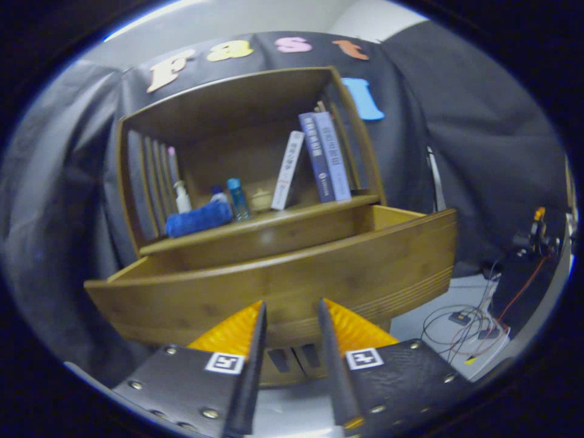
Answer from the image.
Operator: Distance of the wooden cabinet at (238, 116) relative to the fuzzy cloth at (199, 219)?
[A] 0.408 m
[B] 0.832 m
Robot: A
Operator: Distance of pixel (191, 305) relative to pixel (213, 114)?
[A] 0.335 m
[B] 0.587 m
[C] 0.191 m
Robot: B
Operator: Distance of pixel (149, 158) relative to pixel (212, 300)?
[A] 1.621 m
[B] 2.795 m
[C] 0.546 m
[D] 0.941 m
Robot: C
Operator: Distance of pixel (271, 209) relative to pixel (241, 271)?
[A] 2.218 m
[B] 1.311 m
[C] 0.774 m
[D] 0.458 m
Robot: D
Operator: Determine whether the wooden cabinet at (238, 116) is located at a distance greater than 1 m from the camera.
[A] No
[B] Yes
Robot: A
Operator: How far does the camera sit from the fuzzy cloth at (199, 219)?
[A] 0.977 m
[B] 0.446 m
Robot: B
